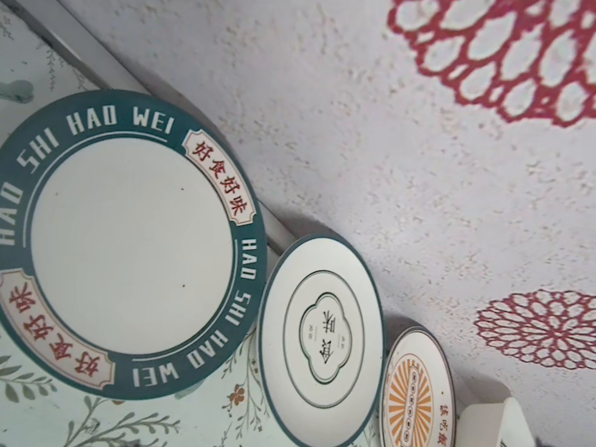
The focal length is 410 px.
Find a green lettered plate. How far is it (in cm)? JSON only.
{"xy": [126, 246], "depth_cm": 26.3}
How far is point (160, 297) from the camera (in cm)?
27.5
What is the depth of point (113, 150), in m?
0.262
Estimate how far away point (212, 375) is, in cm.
29.7
